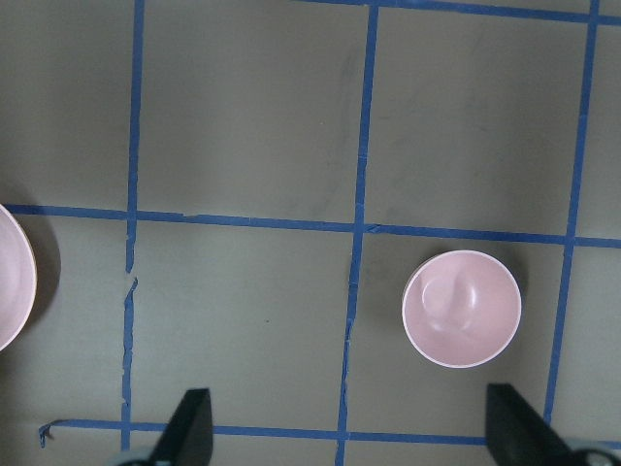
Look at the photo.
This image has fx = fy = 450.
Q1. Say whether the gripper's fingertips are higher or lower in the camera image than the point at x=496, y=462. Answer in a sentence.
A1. In the camera image, the gripper's fingertips appear higher than the point at x=496, y=462.

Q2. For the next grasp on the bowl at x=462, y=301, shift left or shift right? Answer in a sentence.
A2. To reach the bowl at x=462, y=301, the hand has to go right.

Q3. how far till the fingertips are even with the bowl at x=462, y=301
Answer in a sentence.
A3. Measured along the approach axis, the fingertips are short of the bowl at x=462, y=301 by 33.8 centimetres.

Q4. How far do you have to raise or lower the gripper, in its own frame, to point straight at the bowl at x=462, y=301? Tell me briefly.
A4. You'd move 5.2 centimetres down.

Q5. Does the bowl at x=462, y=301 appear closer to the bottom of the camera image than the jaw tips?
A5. No.

